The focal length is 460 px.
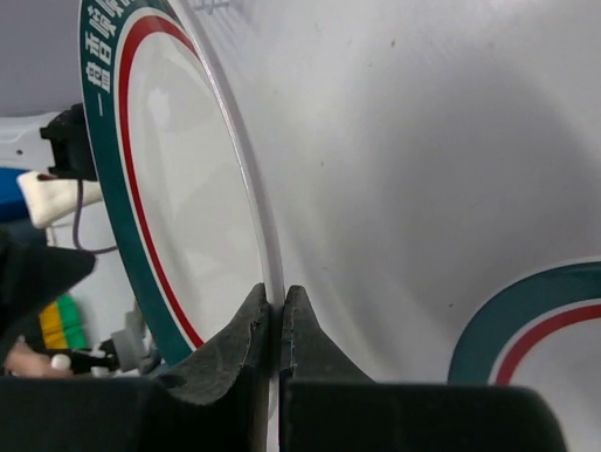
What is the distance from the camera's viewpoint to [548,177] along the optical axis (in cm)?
19.3

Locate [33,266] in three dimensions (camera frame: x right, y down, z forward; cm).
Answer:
(-19.7, 3.0, 33.3)

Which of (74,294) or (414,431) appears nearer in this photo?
(414,431)

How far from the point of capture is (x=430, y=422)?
1.22 inches

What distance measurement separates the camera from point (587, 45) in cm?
17.1

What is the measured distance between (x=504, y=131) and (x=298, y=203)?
0.20 meters

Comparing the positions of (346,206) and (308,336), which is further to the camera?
(346,206)

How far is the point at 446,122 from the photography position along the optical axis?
23.4cm

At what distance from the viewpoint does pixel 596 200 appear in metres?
0.18

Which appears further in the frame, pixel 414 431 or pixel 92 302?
pixel 92 302

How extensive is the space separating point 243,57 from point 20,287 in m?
0.26

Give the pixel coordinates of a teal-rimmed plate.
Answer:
(184, 183)

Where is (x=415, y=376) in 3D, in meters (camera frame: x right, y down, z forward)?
(0.075, 0.098, 0.297)

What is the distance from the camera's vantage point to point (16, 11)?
2.260 feet

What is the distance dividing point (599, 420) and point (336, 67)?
0.785ft

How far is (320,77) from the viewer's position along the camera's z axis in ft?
1.04

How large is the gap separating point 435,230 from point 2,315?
0.997 ft

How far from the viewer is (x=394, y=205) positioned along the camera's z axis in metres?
0.28
